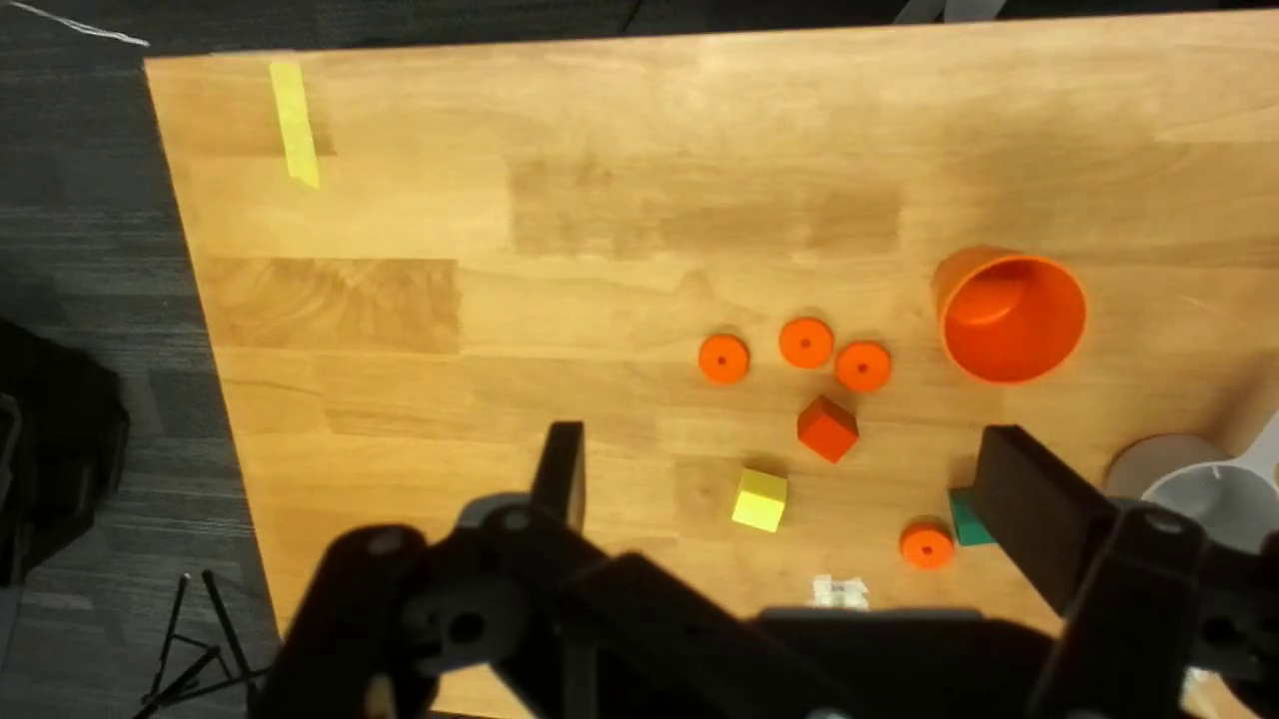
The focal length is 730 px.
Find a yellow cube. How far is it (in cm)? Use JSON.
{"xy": [761, 487], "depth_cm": 54.5}
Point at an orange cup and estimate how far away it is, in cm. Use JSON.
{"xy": [1005, 293], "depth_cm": 48.0}
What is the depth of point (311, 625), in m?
0.091
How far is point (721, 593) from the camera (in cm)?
60.8
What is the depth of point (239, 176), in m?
0.559
